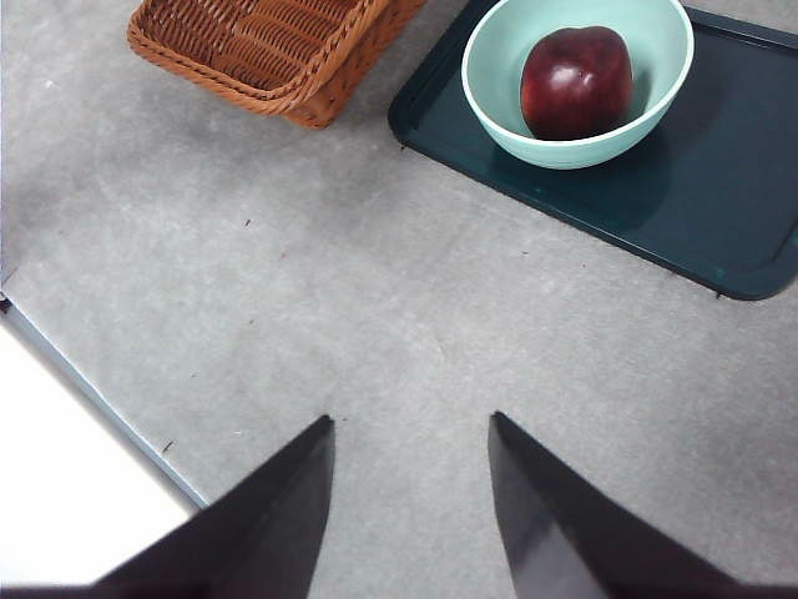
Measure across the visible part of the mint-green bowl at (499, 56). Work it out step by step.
Physical size ~ 11.0 cm
Edge pixels: (463, 84), (682, 84)
Apparent size = 682 - 463 = 219 px
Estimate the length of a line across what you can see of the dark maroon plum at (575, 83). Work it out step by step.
Physical size ~ 5.8 cm
Edge pixels: (521, 83), (631, 83)
Apparent size = 631 - 521 = 110 px
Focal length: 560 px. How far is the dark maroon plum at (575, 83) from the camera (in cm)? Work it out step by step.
Distance from the camera = focal length * physical size / apparent size = 560 * 5.8 / 110 = 29.5 cm
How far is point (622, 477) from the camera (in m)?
0.274
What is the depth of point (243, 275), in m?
0.383
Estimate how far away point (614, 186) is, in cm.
33.0
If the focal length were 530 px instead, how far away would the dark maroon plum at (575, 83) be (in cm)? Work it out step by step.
Distance from the camera = focal length * physical size / apparent size = 530 * 5.8 / 110 = 27.9 cm
